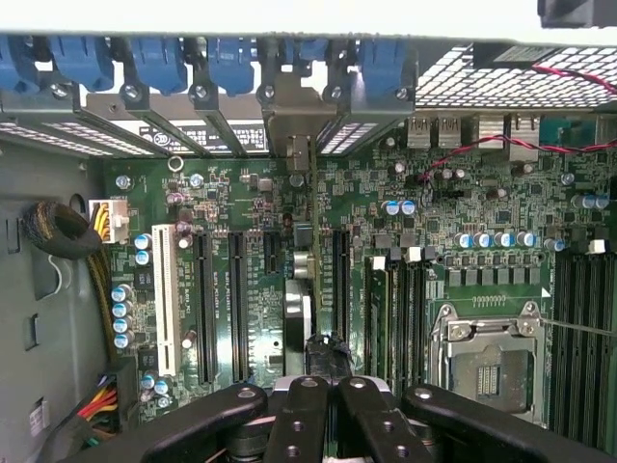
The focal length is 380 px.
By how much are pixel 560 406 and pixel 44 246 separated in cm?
31.0

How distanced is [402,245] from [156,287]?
0.475 ft

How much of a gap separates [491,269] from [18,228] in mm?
248

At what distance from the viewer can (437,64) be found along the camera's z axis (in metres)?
0.134

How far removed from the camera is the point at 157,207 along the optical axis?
8.66 inches

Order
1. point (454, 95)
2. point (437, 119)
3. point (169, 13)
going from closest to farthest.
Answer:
point (169, 13), point (454, 95), point (437, 119)

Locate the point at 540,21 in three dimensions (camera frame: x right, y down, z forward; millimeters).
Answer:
(48, -44, 78)

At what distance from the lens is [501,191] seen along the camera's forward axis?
0.733 ft

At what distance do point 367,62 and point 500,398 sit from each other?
23.3 cm

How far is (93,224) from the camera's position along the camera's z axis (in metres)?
0.188

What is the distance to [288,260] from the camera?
227mm

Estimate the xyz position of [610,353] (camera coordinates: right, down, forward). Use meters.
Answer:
(0.200, 0.078, 0.247)

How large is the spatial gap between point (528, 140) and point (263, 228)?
15.5 centimetres

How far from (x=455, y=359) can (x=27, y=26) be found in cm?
25.1

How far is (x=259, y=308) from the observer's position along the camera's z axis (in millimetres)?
229

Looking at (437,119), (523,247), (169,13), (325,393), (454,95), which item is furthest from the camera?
(523,247)

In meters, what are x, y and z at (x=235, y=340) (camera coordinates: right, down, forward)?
(-0.043, 0.063, 0.229)

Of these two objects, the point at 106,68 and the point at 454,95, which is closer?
the point at 106,68

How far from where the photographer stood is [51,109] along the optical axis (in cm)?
11.1

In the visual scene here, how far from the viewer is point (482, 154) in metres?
0.225

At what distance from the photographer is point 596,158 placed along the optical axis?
238mm

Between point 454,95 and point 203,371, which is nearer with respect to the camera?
point 454,95
